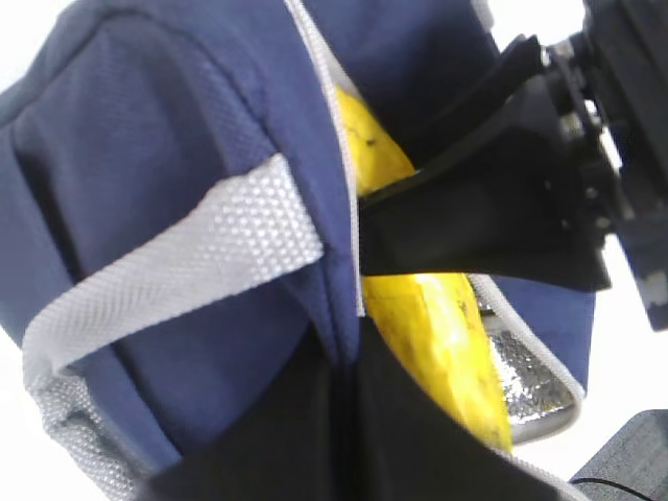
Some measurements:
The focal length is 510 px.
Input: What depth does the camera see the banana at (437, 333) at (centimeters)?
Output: 14.8cm
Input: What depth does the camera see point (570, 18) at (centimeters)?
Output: 41.2cm
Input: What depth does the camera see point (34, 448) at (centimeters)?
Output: 26.2cm
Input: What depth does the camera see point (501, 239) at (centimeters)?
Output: 13.9cm
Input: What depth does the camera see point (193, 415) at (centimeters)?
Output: 15.4cm
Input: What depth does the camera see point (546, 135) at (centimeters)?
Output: 11.9cm
